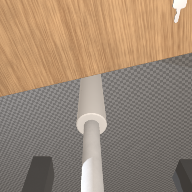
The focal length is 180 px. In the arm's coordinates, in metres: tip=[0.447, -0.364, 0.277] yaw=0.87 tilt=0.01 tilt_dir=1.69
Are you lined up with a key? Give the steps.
Key: at (178, 7)
Spot straight below the gripper: (96, 31)
Gap right in the image ≈ 0.170 m
Gap up in the image ≈ 0.051 m
Image right, in the arm's axes = (cos(yaw), sin(yaw)) = (cos(0.87), sin(0.87)) = (0.645, 0.764)
Image up, in the arm's axes = (-sin(yaw), cos(yaw)) = (-0.764, 0.645)
Move = gap right · image right + gap up · image up = 0.170 · (0.645, 0.764) + 0.051 · (-0.764, 0.645) = (0.071, 0.163) m
Target = tip + move = (0.447, -0.364) + (0.071, 0.163) = (0.518, -0.201) m
Length of the move = √(0.071² + 0.163²) = 0.178 m
Lined up (within 0.02 m)? 0.178 ≥ 0.02, so no
